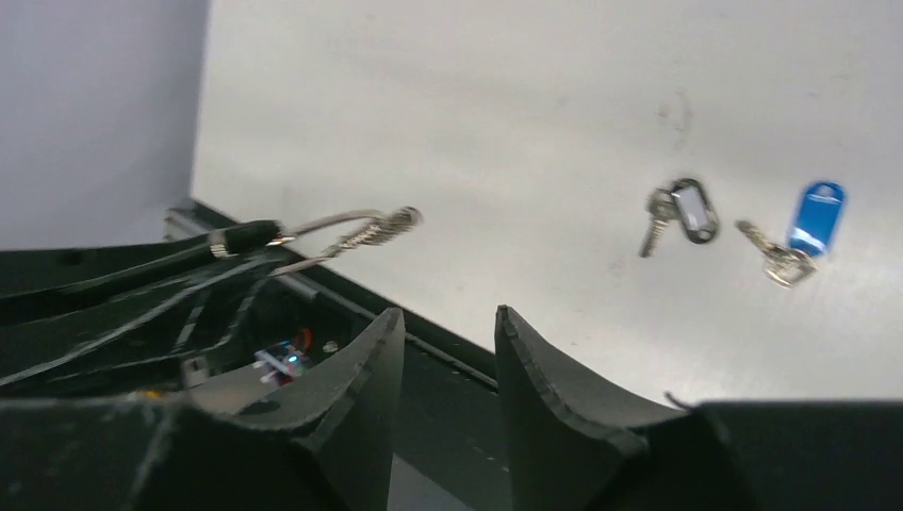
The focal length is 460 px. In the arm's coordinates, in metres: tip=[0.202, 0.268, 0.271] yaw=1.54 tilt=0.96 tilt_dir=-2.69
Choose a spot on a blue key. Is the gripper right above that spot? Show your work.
Blue key: at (822, 199)
Where the gripper would land: (629, 263)
Offset right in the picture ≈ 0.117 m
Offset up in the picture ≈ 0.045 m
Picture right, in the arm's axes = (cos(yaw), sin(yaw)) = (cos(1.54), sin(1.54)) = (0.031, 1.000)
Picture up, in the arm's axes = (-sin(yaw), cos(yaw)) = (-1.000, 0.031)
Move = offset right × picture right + offset up × picture up = 0.117 × (0.031, 1.000) + 0.045 × (-1.000, 0.031) = (-0.041, 0.118) m
New position = tip + move = (0.202, 0.268) + (-0.041, 0.118) = (0.161, 0.386) m
Length of the move = √((-0.041)² + 0.118²) = 0.125 m
Lined up (within 0.02 m)? 0.125 ≥ 0.02, so no
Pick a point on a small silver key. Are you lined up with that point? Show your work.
Small silver key: at (659, 207)
Where the gripper would land: (629, 263)
Offset right in the picture ≈ 0.022 m
Offset up in the picture ≈ 0.043 m
Picture right, in the arm's axes = (cos(yaw), sin(yaw)) = (cos(1.54), sin(1.54)) = (0.031, 1.000)
Picture up, in the arm's axes = (-sin(yaw), cos(yaw)) = (-1.000, 0.031)
Move = offset right × picture right + offset up × picture up = 0.022 × (0.031, 1.000) + 0.043 × (-1.000, 0.031) = (-0.042, 0.023) m
New position = tip + move = (0.202, 0.268) + (-0.042, 0.023) = (0.160, 0.291) m
Length of the move = √((-0.042)² + 0.023²) = 0.048 m
Lined up (within 0.02 m)? 0.048 ≥ 0.02, so no
